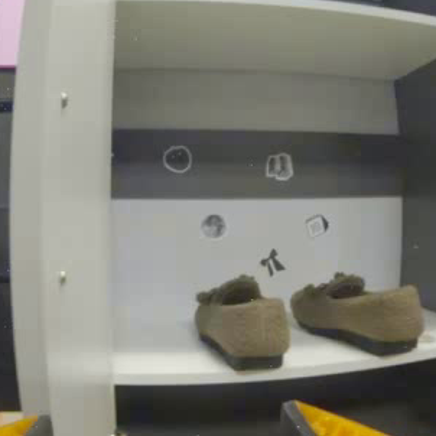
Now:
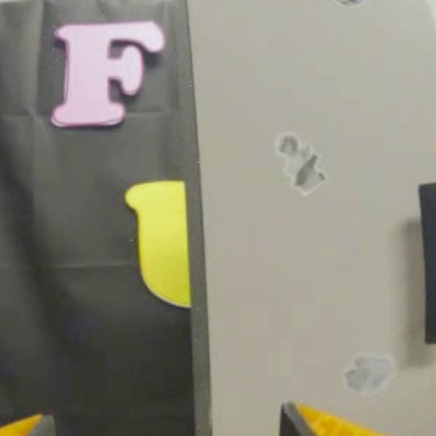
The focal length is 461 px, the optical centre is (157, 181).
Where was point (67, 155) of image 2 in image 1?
out of view
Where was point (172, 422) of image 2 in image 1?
hidden
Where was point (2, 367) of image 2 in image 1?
out of view
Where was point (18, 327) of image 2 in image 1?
out of view
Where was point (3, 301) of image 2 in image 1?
out of view
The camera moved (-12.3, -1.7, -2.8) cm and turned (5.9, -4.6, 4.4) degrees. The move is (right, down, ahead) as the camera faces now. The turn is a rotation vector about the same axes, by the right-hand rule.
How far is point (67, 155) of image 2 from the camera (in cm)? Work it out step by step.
Same point in image 1: out of view, so can't triangulate
Depth ≈ 108.3 cm
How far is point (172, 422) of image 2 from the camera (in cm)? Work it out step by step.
Same point in image 1: hidden, so can't triangulate
Depth ≈ 97.0 cm
